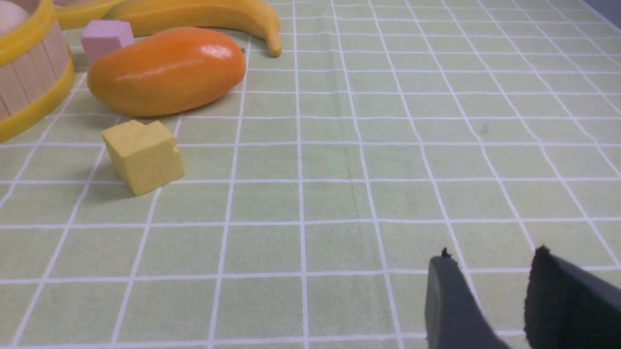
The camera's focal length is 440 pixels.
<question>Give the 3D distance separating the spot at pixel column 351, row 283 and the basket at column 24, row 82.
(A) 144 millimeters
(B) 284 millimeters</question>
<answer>B</answer>
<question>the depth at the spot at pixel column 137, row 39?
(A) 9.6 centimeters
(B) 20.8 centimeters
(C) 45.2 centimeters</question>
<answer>C</answer>
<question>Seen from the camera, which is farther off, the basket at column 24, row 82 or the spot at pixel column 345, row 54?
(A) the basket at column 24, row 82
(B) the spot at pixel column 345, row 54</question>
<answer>B</answer>
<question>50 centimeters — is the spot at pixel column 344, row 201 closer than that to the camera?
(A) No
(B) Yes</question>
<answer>B</answer>
